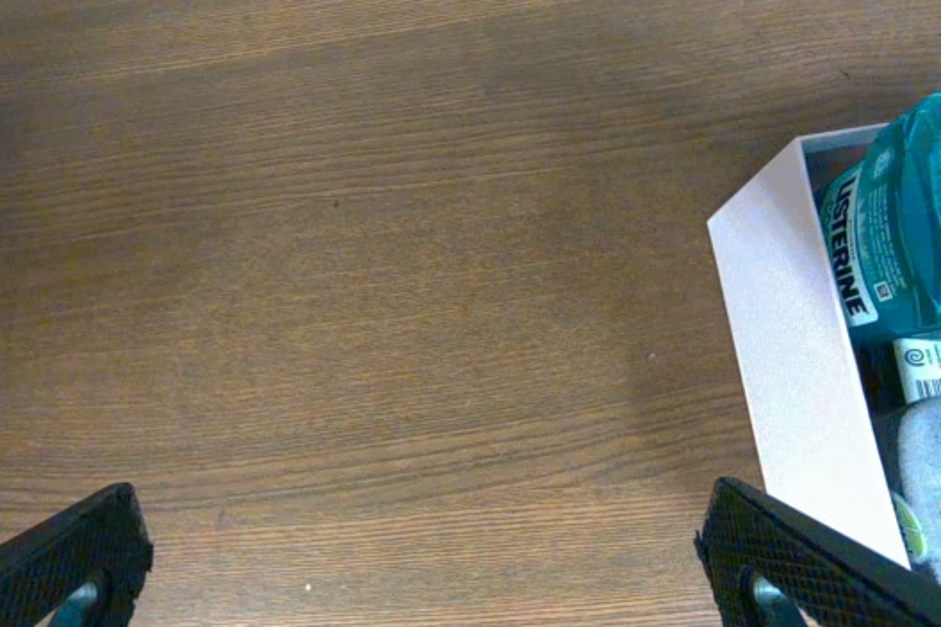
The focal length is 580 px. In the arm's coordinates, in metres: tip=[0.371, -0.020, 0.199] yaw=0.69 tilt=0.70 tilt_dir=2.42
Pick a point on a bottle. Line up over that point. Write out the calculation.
Bottle: pixel (909, 207)
Going straight down, the gripper lands at: (478, 466)
Gap right in the picture: about 0.142 m
Gap up in the picture: about 0.085 m
Picture right, in the arm's axes = (cos(yaw), sin(yaw)) = (cos(0.69), sin(0.69)) = (0.771, 0.637)
Picture up, in the arm's axes = (-sin(yaw), cos(yaw)) = (-0.637, 0.771)
Move = gap right * picture right + gap up * picture up = 0.142 * (0.771, 0.637) + 0.085 * (-0.637, 0.771) = (0.055, 0.156) m
Goal = tip + move = (0.371, -0.020) + (0.055, 0.156) = (0.426, 0.136) m
Distance to move = sqrt(0.055^2 + 0.156^2) = 0.165 m
Lined up before moving (within 0.02 m)? 0.165 >= 0.02, so no
